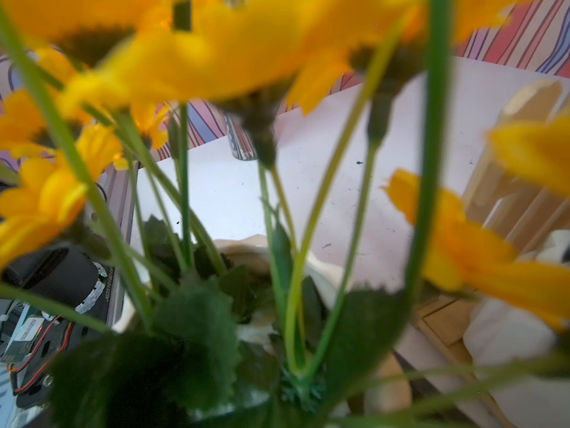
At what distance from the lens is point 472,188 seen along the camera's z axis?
0.118 m

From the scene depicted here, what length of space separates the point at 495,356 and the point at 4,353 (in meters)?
0.416

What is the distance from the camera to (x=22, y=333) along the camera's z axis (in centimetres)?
22.5

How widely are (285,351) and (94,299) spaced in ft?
0.916

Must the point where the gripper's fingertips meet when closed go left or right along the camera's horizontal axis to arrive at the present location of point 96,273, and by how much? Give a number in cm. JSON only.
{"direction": "left", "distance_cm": 21.0}

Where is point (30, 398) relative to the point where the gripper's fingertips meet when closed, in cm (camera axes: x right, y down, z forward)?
(-21.6, 10.5, 9.2)

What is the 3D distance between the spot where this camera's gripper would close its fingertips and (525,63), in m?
0.681

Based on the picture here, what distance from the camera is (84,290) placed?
0.245 meters

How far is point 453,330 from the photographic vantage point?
186 mm

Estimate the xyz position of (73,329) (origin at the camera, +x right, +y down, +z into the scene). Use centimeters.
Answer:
(-22.6, 11.5, 22.7)

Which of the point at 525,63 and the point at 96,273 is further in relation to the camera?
the point at 525,63

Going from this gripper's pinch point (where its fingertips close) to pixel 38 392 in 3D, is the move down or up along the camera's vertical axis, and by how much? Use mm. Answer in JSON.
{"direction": "down", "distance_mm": 101}

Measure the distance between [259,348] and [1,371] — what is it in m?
0.326

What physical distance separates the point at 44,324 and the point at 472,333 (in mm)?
389

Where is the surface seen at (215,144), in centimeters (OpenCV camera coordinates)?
(-14.2, -12.8, 46.4)

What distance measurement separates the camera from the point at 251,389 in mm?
66

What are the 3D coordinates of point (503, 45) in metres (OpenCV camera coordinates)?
(0.416, -0.303, 0.523)

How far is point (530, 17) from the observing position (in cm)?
47.7

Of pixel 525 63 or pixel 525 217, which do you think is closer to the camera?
pixel 525 217

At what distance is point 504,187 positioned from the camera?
11.8 centimetres

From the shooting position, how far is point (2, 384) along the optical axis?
0.655 ft

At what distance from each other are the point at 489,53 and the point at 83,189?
73.7cm

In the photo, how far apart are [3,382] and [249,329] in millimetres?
307

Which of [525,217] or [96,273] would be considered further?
[96,273]

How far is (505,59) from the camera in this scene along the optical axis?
0.528 m

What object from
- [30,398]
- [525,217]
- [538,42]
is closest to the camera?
[525,217]

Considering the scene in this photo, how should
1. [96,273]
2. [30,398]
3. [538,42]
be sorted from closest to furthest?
[30,398]
[96,273]
[538,42]
